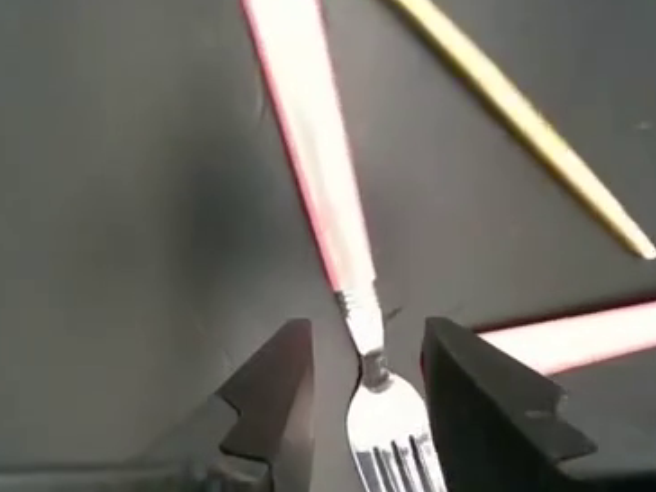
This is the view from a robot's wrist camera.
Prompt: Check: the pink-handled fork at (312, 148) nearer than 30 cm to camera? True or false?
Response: true

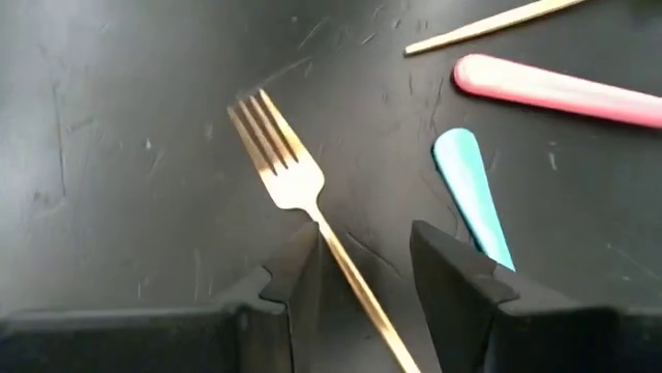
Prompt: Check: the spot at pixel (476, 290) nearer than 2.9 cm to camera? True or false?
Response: false

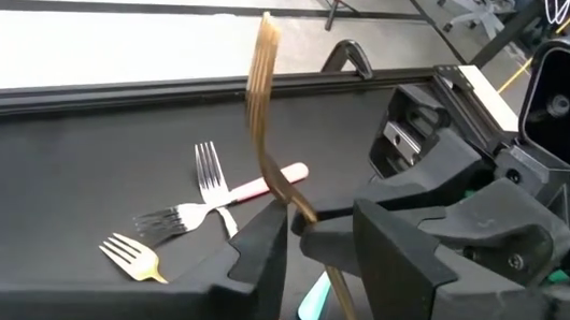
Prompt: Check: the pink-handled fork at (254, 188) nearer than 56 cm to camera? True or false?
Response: true

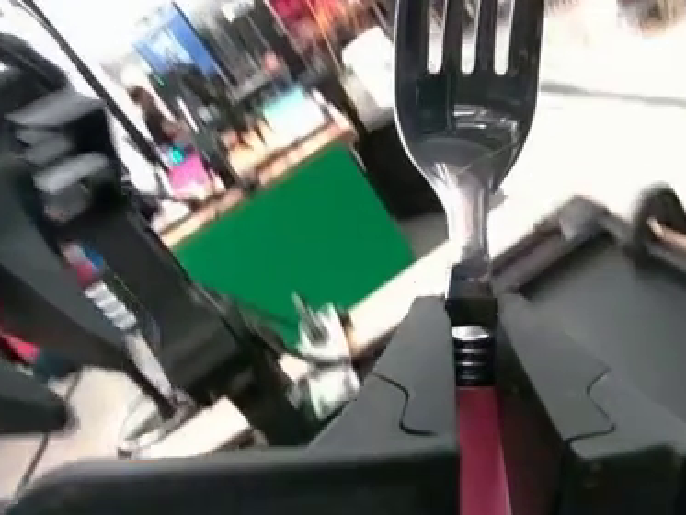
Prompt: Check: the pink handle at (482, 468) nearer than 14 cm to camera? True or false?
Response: true

